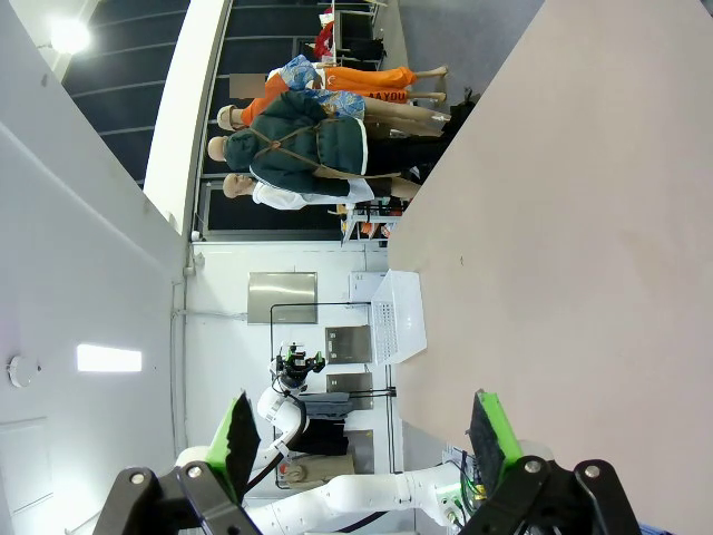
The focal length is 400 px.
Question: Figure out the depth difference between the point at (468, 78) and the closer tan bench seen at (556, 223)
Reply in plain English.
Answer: The front-to-back separation from the tan bench seen at (556, 223) back to the point at (468, 78) is 2.01 m.

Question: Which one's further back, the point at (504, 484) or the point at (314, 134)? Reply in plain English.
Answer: Of the point at (504, 484) and the point at (314, 134), the camera is farther from the point at (314, 134).

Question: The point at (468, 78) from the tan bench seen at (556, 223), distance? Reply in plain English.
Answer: The actual distance between the point at (468, 78) and the tan bench seen at (556, 223) is close to 2.46 m.

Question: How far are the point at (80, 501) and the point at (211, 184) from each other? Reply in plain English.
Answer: Straight-line distance, the point at (80, 501) to the point at (211, 184): 3.56 m.

